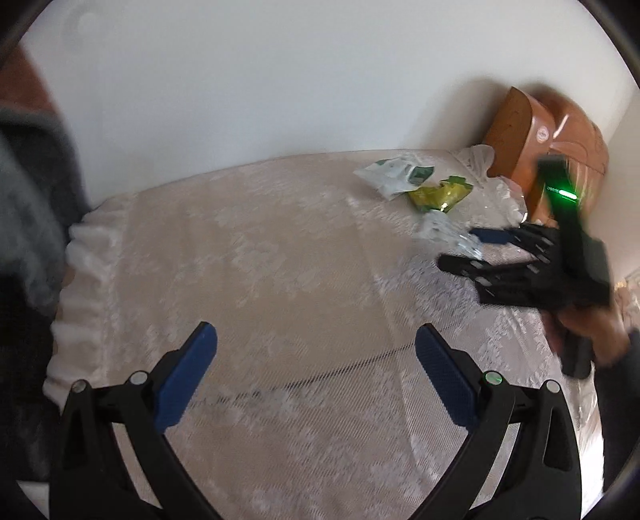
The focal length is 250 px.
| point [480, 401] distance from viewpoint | 5.7 centimeters |
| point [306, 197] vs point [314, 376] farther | Point [306, 197] |
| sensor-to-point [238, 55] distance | 19.9 centimeters |
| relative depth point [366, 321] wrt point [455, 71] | -3.8 centimeters |
